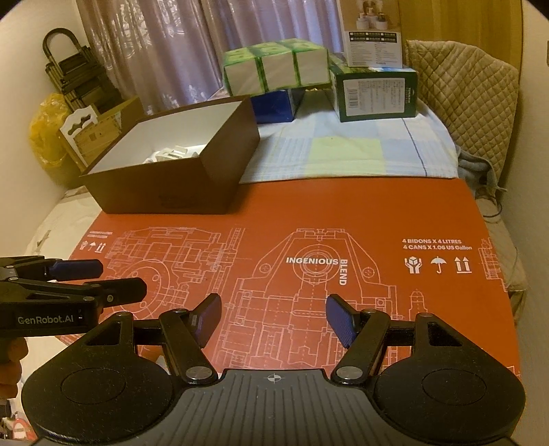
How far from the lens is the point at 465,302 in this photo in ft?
0.79

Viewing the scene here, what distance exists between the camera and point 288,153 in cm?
50.6

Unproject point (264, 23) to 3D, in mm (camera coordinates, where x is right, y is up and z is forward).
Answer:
(-60, 1293, 1147)

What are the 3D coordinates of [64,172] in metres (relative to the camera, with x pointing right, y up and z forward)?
(-1.426, 0.446, 1.271)

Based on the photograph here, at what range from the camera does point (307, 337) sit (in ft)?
0.87

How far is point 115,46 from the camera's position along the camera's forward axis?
49.06 inches

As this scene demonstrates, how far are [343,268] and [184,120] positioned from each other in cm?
51.4

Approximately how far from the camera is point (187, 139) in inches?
23.75

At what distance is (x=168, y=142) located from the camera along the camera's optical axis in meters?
0.62

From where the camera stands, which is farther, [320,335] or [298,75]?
[298,75]

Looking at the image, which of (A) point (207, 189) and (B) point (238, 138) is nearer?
(A) point (207, 189)

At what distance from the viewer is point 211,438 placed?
1.44 inches

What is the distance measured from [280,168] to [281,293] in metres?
0.26

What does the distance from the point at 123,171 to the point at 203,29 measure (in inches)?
56.71

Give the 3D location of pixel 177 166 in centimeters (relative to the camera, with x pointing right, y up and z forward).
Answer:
(-14.4, 10.7, 35.8)

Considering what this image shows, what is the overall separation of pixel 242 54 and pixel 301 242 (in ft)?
1.69

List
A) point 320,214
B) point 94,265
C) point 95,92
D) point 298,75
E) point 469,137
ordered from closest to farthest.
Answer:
point 94,265 < point 320,214 < point 298,75 < point 469,137 < point 95,92

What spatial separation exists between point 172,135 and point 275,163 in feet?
1.03

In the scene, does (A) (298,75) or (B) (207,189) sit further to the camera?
(A) (298,75)

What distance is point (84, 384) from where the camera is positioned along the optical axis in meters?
0.04

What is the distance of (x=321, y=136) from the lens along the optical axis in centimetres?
52.8

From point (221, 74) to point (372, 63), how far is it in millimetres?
1297

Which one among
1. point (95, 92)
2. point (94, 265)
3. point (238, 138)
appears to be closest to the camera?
point (94, 265)
